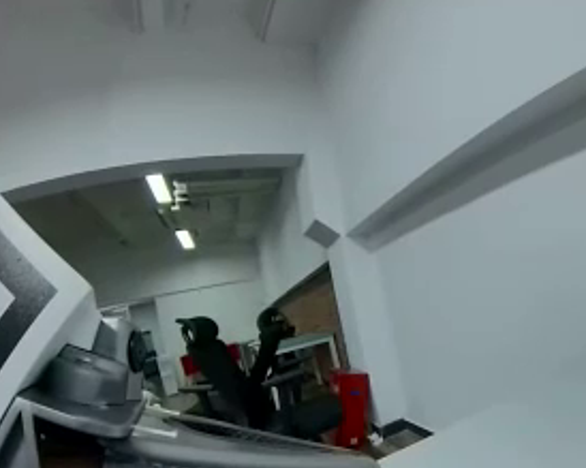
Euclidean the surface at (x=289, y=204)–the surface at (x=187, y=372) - 3.66 meters
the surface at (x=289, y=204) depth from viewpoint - 3.73 meters
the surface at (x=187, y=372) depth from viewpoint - 5.58 meters
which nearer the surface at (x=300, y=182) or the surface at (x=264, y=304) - the surface at (x=300, y=182)
